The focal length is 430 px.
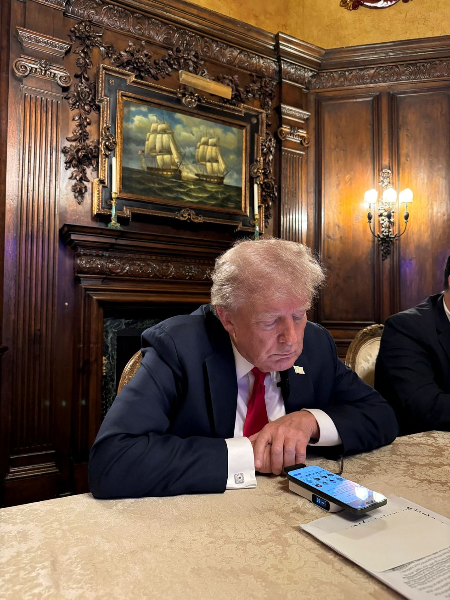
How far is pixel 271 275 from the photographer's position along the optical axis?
136cm

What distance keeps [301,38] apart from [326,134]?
1.25 meters

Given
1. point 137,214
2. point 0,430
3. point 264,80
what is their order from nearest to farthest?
1. point 0,430
2. point 137,214
3. point 264,80

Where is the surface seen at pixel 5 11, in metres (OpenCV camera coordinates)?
(-1.73, -2.27, 3.41)

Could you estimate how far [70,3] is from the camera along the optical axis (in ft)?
12.0

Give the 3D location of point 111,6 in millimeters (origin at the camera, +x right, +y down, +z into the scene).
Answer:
(-1001, -2595, 3834)

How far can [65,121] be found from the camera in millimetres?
3688

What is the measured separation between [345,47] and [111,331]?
4.19 meters

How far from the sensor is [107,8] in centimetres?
382

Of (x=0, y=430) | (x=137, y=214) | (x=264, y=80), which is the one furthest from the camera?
(x=264, y=80)

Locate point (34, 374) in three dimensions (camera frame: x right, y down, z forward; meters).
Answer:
(-1.52, 0.60, 3.46)

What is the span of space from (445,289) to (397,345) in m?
0.49

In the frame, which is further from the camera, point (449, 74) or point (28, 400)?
point (449, 74)

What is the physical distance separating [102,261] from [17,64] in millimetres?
1674

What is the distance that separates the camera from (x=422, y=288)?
486cm

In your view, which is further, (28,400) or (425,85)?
(425,85)

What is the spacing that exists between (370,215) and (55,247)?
3.30 meters

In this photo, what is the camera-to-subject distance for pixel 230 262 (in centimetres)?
147

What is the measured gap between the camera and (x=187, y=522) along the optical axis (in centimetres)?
89

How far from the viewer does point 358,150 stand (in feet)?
16.5

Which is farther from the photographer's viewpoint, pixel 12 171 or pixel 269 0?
pixel 269 0

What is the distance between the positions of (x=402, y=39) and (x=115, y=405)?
18.1 feet

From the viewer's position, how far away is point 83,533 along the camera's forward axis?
33.2 inches
